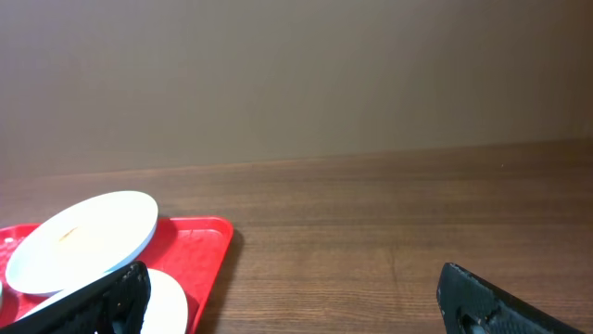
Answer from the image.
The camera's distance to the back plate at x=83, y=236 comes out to 17 in.
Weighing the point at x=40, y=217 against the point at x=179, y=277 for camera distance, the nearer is the point at x=179, y=277.
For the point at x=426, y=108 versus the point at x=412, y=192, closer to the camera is the point at x=412, y=192.
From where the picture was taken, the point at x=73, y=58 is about 22 in away.
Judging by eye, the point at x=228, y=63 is 22 in from the camera.
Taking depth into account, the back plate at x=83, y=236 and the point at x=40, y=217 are 6 in apart.
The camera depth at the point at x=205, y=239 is 16 in.
